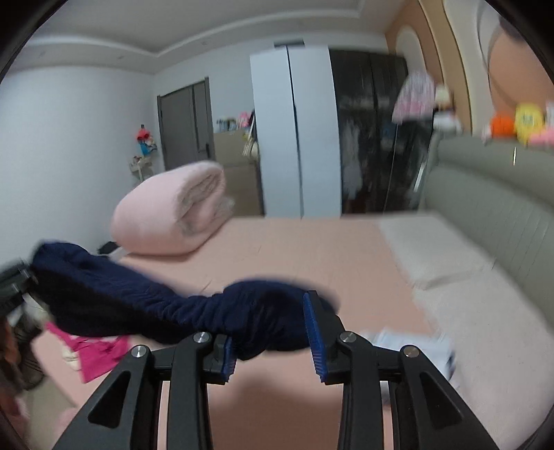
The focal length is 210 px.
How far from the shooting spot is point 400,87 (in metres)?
1.34

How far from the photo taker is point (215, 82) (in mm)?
2020

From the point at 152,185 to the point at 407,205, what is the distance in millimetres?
2165

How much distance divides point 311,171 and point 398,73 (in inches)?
53.46

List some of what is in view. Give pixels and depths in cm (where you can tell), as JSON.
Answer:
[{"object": "grey-green headboard", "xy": [491, 194]}, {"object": "pink-and-white garment", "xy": [96, 353]}, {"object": "rolled pink quilt", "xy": [169, 214], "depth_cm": 89.2}, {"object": "navy garment", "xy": [138, 298]}]

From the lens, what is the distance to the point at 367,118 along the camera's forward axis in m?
1.59

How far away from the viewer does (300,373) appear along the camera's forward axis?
0.43 meters

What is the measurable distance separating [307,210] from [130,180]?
2.21 meters

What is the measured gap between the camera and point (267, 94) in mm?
1663

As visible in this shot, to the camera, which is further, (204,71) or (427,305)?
(204,71)

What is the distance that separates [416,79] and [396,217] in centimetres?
112.7

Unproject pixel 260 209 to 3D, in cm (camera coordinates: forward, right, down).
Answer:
(226.3, -16.1, -28.9)

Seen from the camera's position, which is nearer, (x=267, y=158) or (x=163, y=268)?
(x=163, y=268)

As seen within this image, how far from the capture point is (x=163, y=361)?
0.206 ft

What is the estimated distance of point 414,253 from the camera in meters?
0.76

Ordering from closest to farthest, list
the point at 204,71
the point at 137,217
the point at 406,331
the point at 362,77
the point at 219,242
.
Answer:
the point at 406,331 → the point at 137,217 → the point at 219,242 → the point at 362,77 → the point at 204,71

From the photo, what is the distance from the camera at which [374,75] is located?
53.96 inches

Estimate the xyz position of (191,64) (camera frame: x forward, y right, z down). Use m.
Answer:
(1.945, -1.101, -2.256)
